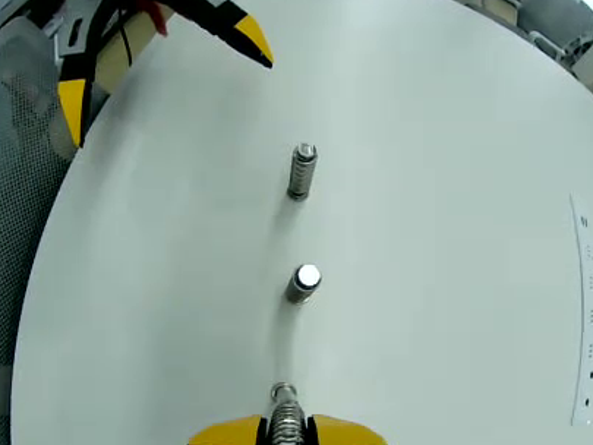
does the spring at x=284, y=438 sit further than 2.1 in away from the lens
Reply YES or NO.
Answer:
YES
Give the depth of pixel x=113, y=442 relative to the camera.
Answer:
roughly 0.157 m
